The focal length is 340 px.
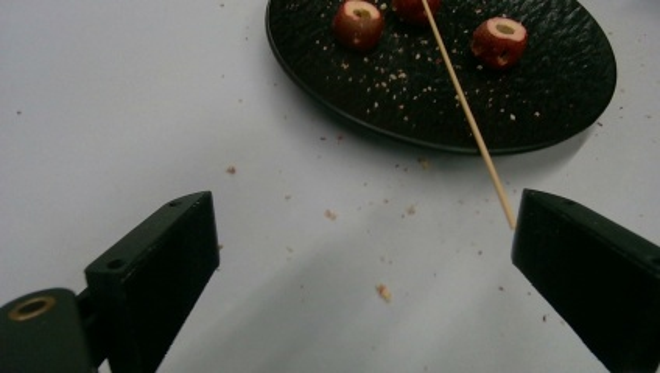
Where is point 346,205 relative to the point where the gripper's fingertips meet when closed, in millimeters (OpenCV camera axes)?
(-2, 2, 47)

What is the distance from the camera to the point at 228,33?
22.3 cm

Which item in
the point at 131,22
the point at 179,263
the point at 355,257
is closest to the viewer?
the point at 179,263

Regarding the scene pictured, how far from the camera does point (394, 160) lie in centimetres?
17.6

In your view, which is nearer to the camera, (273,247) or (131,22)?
(273,247)

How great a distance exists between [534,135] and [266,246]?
0.137m

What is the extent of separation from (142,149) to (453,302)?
16.4cm

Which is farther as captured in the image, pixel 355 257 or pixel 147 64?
pixel 147 64

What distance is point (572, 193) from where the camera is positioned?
17.1cm

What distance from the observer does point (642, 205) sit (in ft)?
0.555

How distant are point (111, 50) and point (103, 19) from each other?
1.35 inches

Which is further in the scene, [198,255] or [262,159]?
[262,159]

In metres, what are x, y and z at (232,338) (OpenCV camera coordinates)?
(-0.037, 0.058, 0.128)

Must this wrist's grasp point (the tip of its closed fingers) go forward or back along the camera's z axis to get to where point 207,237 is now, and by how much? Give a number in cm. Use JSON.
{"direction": "back", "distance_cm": 2.5}

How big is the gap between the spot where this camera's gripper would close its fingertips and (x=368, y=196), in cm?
5.1

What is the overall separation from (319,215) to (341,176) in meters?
0.024

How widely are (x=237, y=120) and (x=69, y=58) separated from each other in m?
0.117

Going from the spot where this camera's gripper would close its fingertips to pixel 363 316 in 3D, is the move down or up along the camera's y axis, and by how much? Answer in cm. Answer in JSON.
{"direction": "down", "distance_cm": 4.4}

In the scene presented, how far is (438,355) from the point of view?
0.128m

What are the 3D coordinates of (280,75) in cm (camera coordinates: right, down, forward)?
(-3.0, -6.8, 20.5)

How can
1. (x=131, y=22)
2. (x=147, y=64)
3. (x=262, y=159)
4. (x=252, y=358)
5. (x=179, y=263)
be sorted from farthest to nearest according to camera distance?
1. (x=131, y=22)
2. (x=147, y=64)
3. (x=262, y=159)
4. (x=252, y=358)
5. (x=179, y=263)

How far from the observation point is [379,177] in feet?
0.556

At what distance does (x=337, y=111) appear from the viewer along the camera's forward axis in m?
0.160

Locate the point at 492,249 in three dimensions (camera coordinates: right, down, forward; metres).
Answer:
(0.073, 0.028, 0.152)

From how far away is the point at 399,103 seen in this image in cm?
18.0

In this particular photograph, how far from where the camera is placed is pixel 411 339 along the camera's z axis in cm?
13.1
